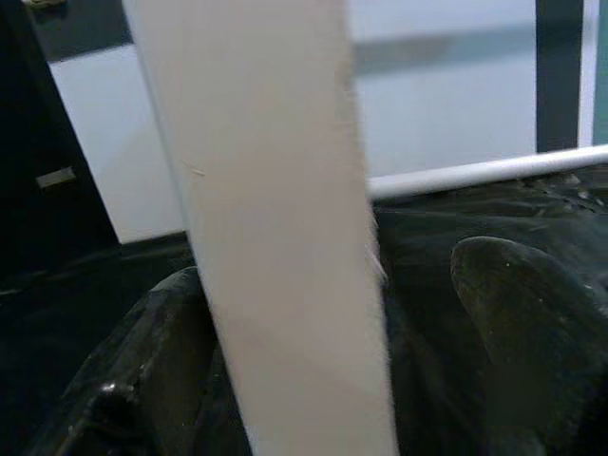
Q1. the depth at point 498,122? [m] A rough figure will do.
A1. 0.58m

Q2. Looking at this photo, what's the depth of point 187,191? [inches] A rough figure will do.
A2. 3in

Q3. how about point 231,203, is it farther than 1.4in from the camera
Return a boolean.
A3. true

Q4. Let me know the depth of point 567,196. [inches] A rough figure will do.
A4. 23in

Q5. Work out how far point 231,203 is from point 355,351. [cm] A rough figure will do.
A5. 4cm

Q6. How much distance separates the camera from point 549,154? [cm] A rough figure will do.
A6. 58cm

